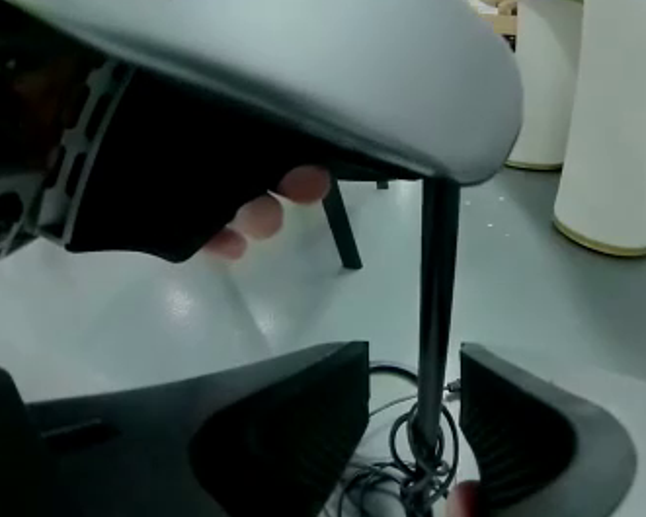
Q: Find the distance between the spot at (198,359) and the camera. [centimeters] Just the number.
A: 43.7
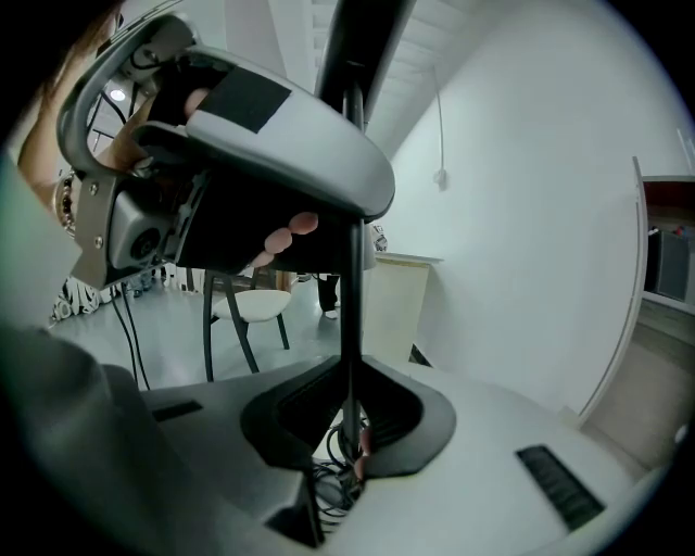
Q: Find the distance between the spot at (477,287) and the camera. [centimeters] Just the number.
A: 66.7
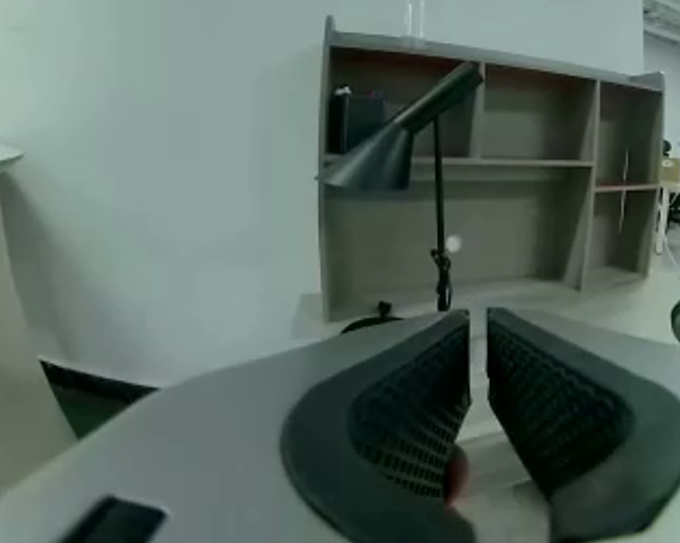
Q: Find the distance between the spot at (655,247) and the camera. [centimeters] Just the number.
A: 225.9
